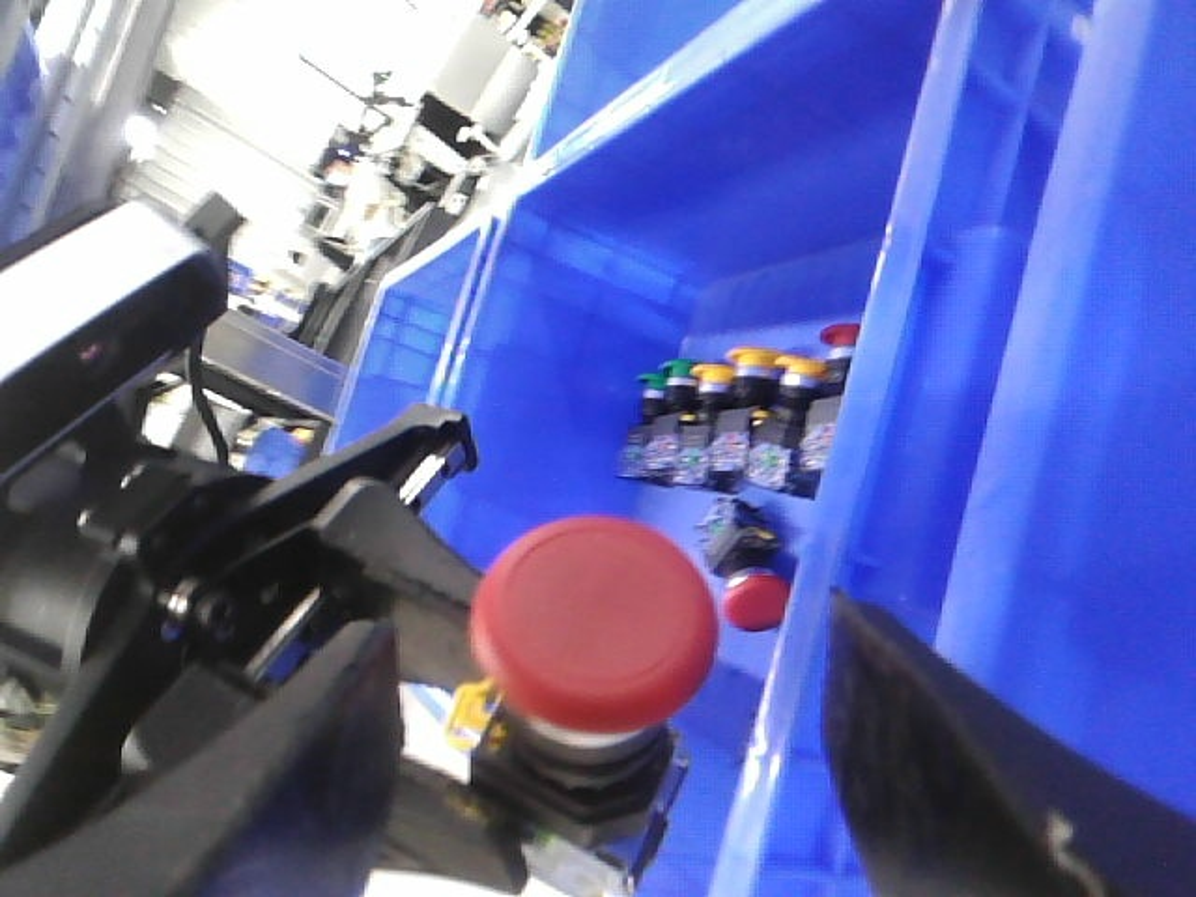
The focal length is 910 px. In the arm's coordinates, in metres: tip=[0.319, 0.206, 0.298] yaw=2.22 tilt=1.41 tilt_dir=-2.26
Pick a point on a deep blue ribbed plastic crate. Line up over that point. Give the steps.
Deep blue ribbed plastic crate: at (968, 178)
Spot straight below the gripper: (1053, 858)
Offset right in the picture ≈ 0.059 m (measured parallel to the ground, though from here the point appears left of the landing spot)
Offset up in the picture ≈ 0.142 m
Picture right, in the arm's axes = (cos(yaw), sin(yaw)) = (cos(2.22), sin(2.22)) = (-0.605, 0.797)
Picture up, in the arm's axes = (-sin(yaw), cos(yaw)) = (-0.797, -0.605)
Move = offset right · picture right + offset up · picture up = 0.059 · (-0.605, 0.797) + 0.142 · (-0.797, -0.605) = (-0.149, -0.039) m
Target = tip + move = (0.319, 0.206) + (-0.149, -0.039) = (0.170, 0.167) m
Distance to move = √((-0.149)² + (-0.039)²) = 0.154 m
Lined up to begin with (within 0.02 m)? 0.154 ≥ 0.02, so no
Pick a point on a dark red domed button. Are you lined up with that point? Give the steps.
Dark red domed button: at (591, 626)
Spot straight below the gripper: (1053, 858)
Offset right in the picture ≈ -0.011 m
Offset up in the picture ≈ 0.018 m
Picture right, in the arm's axes = (cos(yaw), sin(yaw)) = (cos(2.22), sin(2.22)) = (-0.605, 0.797)
Picture up, in the arm's axes = (-sin(yaw), cos(yaw)) = (-0.797, -0.605)
Move = offset right · picture right + offset up · picture up = -0.011 · (-0.605, 0.797) + 0.018 · (-0.797, -0.605) = (-0.008, -0.020) m
Target = tip + move = (0.319, 0.206) + (-0.008, -0.020) = (0.311, 0.186) m
Distance to move = √((-0.008)² + (-0.020)²) = 0.022 m
Lined up (within 0.02 m)? 0.022 ≥ 0.02, so no
